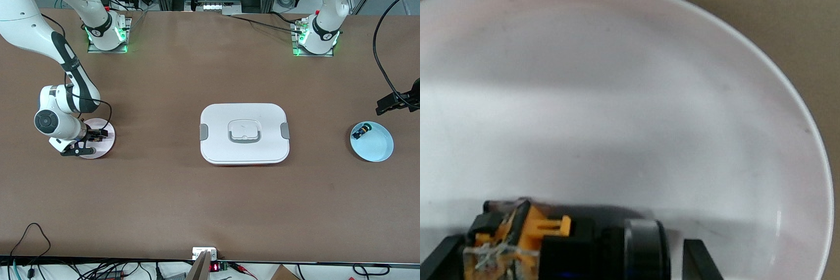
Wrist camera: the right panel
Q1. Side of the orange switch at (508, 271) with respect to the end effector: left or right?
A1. left

